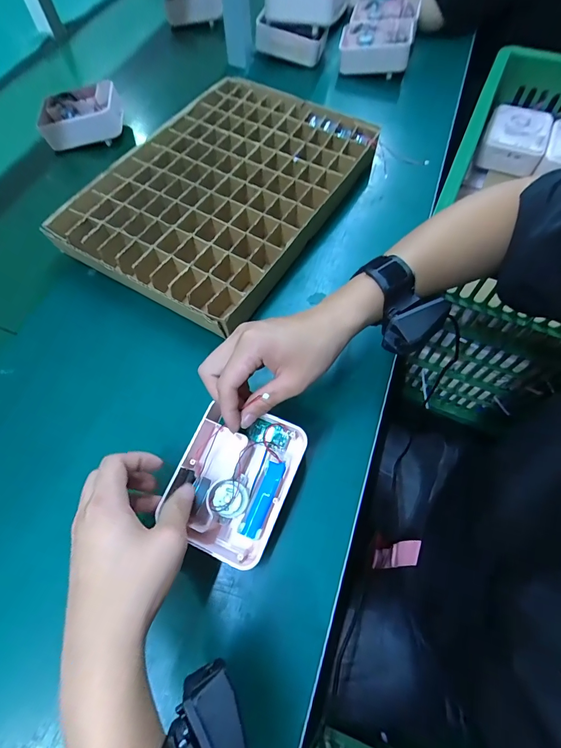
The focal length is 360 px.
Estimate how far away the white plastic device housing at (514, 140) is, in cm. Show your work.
Edges: (522, 107), (506, 174)
Real size ≈ 11.9 cm
Apparent size = √((522 − 506)² + (174 − 107)²) = 69 px
Distance = focal length × real size ÷ apparent size = 360 × 11.9 ÷ 69 = 62.1 cm
